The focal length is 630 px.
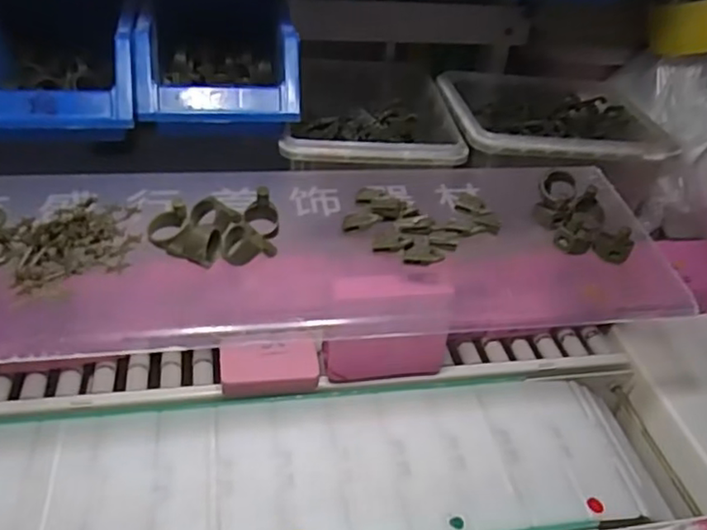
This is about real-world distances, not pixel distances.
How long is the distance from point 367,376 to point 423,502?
0.105m

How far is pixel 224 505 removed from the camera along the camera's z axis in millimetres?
384

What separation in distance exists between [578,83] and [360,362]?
0.450m

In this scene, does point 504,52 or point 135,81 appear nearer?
point 135,81

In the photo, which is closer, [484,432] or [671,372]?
[484,432]

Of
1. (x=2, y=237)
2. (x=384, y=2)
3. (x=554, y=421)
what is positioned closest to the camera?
(x=2, y=237)

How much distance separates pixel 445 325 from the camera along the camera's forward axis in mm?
462

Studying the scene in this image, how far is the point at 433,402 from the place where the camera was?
459 millimetres

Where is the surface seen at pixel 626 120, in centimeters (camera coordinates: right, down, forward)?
(26.7, -14.2, 61.9)

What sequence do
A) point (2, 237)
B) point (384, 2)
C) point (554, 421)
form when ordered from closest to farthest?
point (2, 237) < point (554, 421) < point (384, 2)

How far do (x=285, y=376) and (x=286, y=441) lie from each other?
0.052 meters

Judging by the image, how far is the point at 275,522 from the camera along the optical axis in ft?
1.241

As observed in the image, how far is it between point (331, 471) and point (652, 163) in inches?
16.60

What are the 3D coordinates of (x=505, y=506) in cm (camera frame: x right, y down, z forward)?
(9.7, 15.3, 40.1)

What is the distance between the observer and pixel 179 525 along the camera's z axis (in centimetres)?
37.1

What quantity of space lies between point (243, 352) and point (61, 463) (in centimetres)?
13.9

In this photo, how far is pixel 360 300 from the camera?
441mm

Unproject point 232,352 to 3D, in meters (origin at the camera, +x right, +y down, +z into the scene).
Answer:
(-0.090, 0.064, 0.468)

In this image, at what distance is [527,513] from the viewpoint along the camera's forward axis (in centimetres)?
39.8

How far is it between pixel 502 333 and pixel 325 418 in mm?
177

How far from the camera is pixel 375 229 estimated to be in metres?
0.446

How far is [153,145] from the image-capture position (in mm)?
733
